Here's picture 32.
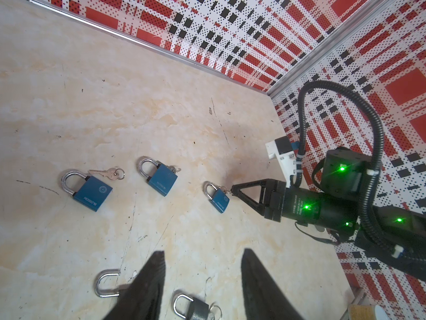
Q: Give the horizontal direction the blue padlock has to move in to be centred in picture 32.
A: right
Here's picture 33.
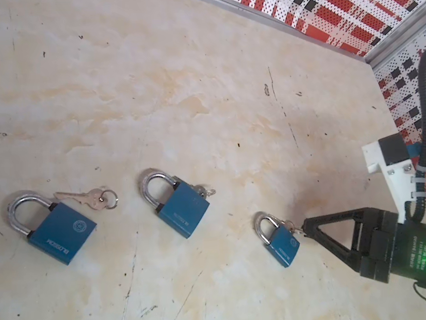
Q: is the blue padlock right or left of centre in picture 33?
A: left
